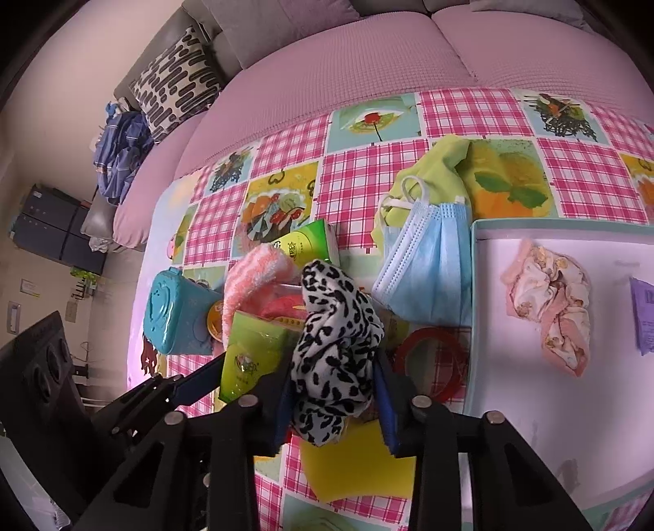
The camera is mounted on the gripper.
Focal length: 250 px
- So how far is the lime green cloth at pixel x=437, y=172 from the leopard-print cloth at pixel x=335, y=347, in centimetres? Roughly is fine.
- 16 centimetres
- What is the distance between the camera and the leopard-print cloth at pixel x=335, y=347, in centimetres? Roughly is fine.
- 9 centimetres
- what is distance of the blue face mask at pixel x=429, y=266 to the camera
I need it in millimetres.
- 165 millimetres
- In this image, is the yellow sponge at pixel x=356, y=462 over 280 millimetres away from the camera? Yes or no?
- No
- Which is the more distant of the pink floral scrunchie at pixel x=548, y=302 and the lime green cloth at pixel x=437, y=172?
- The lime green cloth
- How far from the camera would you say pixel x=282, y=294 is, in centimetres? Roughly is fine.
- 18 centimetres
